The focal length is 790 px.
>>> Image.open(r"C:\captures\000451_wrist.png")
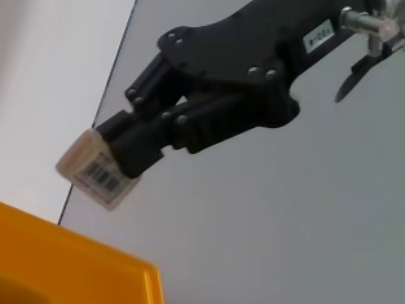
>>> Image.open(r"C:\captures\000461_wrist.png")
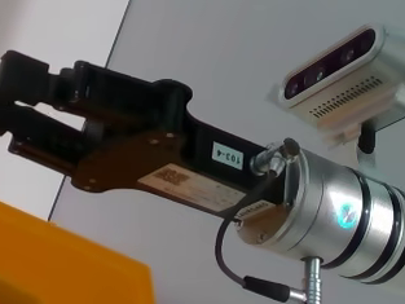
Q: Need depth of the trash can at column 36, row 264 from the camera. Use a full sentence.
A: Relative to the camera, the trash can at column 36, row 264 sits at a depth of 19.9 in.
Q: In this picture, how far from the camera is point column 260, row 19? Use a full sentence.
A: From where the picture was taken, point column 260, row 19 is about 33.6 in away.
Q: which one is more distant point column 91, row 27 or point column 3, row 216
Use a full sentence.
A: Of the two, point column 91, row 27 and point column 3, row 216, the farther is point column 91, row 27.
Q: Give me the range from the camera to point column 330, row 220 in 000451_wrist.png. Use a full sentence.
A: Measured from the camera, point column 330, row 220 in 000451_wrist.png is 32.7 in away.
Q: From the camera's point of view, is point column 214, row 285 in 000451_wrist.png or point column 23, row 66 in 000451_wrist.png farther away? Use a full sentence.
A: Of point column 23, row 66 in 000451_wrist.png and point column 214, row 285 in 000451_wrist.png, the camera is farther from point column 214, row 285 in 000451_wrist.png.
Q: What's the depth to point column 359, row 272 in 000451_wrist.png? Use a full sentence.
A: Point column 359, row 272 in 000451_wrist.png appears at a camera distance of 32.3 in.
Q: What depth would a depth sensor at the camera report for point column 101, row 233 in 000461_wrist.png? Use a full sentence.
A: From where the picture was taken, point column 101, row 233 in 000461_wrist.png is about 34.9 in away.
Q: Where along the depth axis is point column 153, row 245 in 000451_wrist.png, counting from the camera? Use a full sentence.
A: The picture puts point column 153, row 245 in 000451_wrist.png at a depth of 34.7 in.
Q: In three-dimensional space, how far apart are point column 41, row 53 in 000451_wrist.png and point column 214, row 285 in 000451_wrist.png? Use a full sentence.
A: The vector from point column 41, row 53 in 000451_wrist.png to point column 214, row 285 in 000451_wrist.png has a length of 12.1 in.
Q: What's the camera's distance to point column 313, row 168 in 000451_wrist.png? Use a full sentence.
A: The distance between the lens and point column 313, row 168 in 000451_wrist.png is 33.0 in.
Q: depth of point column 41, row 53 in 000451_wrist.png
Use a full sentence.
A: In camera coordinates, point column 41, row 53 in 000451_wrist.png has a depth of 29.6 in.
